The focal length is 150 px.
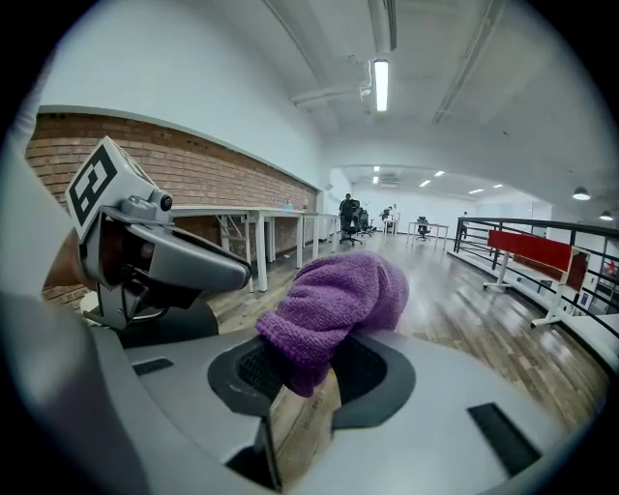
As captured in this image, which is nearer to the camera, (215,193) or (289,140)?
(215,193)

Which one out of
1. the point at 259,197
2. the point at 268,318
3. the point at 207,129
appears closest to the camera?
the point at 268,318

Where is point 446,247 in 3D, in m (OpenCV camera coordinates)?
(4.135, -0.053, 3.598)

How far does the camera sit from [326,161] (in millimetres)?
3612

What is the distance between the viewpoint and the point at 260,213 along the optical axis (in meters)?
1.114

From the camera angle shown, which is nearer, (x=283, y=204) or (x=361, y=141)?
(x=283, y=204)

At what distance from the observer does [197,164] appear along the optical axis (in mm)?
1024

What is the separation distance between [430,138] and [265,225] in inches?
167.57

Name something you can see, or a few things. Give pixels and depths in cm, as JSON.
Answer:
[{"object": "purple cloth", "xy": [334, 305], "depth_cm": 7.5}]

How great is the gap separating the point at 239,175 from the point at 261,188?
40.5 centimetres

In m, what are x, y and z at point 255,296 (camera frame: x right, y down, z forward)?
(-0.503, 0.421, 1.206)

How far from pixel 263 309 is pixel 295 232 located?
1989mm

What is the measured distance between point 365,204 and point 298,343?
628.3 centimetres

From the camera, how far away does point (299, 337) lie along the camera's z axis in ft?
0.211

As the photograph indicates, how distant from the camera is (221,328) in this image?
0.783 m

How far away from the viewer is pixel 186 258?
80 mm

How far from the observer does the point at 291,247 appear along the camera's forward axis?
9.206 feet

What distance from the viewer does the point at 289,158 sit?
2.219 metres
